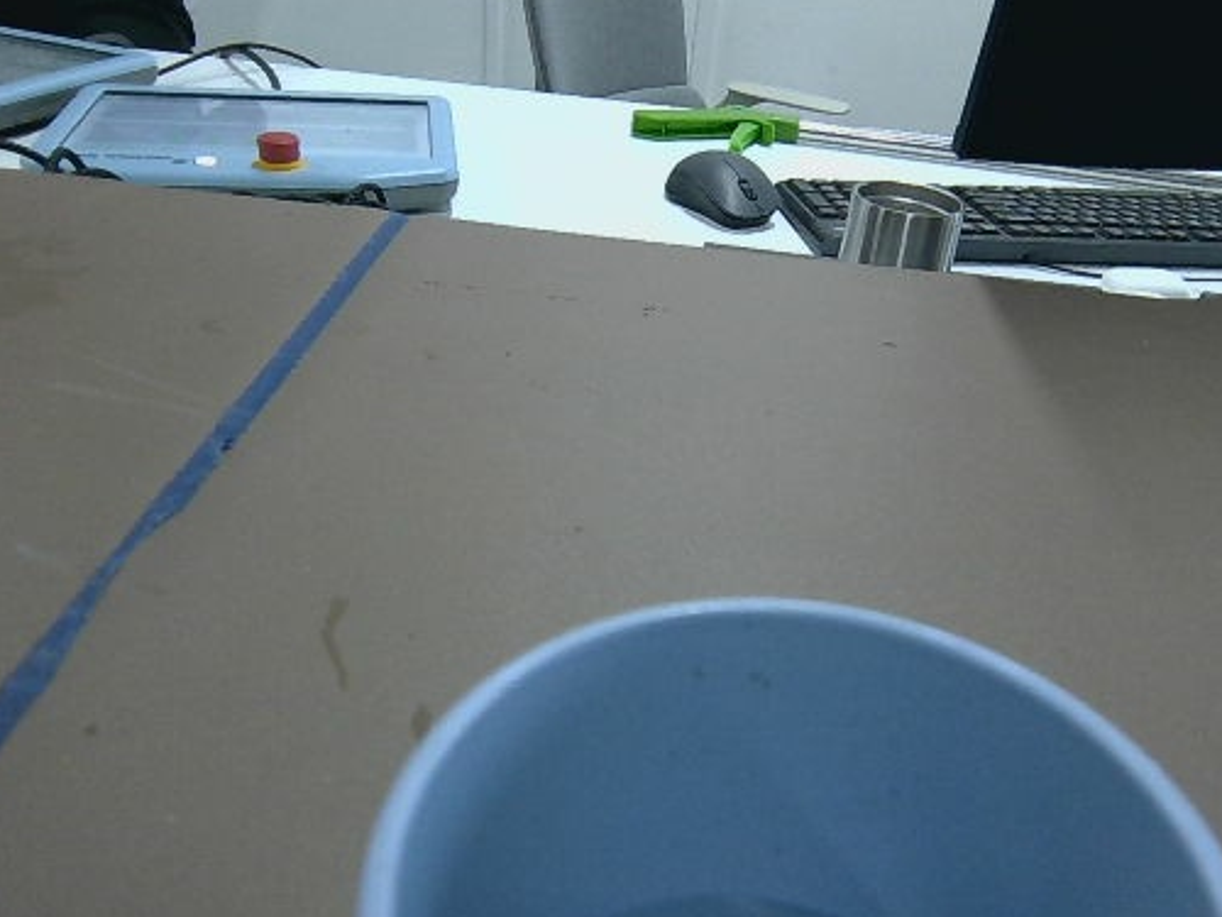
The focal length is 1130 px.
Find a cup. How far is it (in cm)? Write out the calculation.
Position in the image: (900, 226)
Edge pixels: (848, 219), (959, 233)
Span in pixels = √((959 − 848)² + (233 − 219)²) = 112 px
Actual span ≈ 5.6 cm
Depth = focal length × actual span / span in pixels = 1130 × 5.6 / 112 = 56.5 cm
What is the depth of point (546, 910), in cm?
18.6
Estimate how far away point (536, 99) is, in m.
1.138
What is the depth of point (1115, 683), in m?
0.297
